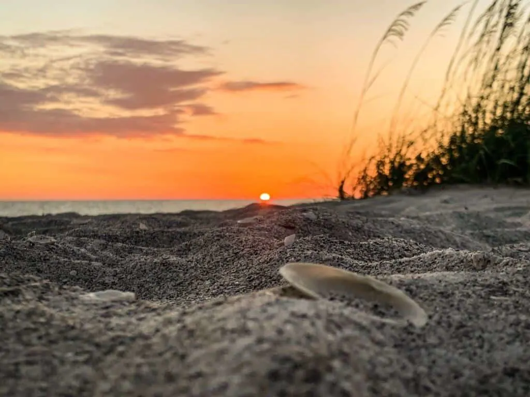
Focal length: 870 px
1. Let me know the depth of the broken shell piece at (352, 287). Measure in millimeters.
258 millimeters
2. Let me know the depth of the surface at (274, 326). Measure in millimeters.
214 millimeters
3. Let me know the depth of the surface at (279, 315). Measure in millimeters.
220 millimeters
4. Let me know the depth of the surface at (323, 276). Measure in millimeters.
262 millimeters
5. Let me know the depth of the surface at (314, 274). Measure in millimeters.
263 millimeters
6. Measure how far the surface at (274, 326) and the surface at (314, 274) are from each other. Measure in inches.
2 inches
